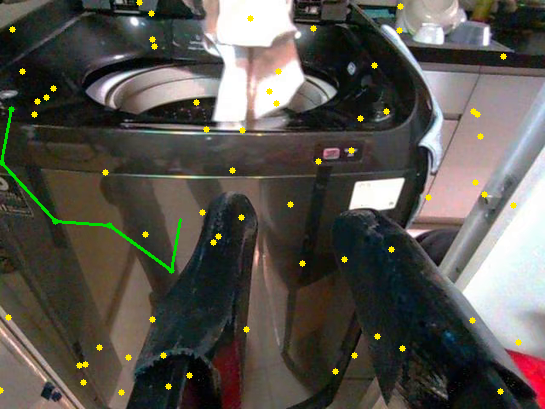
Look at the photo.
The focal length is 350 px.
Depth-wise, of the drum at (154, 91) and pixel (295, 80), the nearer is pixel (295, 80).
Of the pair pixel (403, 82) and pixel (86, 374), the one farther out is pixel (86, 374).
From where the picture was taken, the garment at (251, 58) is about 40.8 cm away.
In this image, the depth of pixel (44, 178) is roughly 37.8 cm.
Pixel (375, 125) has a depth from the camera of 35.2 cm.
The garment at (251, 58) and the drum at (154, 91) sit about 36.3 cm from each other.
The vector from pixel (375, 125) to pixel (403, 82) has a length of 7.0 cm.
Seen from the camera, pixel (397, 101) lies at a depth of 36.9 cm.
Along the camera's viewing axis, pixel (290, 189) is 37.1 cm out.
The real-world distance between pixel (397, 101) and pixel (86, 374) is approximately 68.6 cm.
